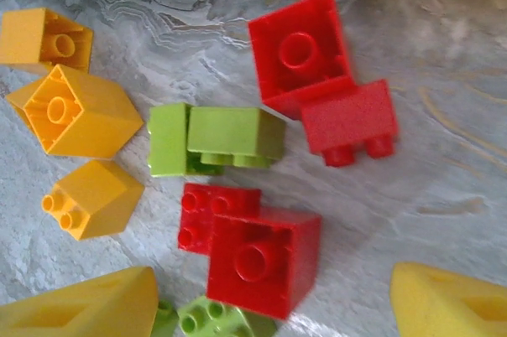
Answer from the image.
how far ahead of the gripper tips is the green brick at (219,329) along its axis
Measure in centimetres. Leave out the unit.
2.6
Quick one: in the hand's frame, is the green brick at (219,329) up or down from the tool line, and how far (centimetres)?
down: 5.6
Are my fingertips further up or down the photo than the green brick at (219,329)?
up
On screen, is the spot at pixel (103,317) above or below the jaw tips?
below
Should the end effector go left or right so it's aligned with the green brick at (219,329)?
left
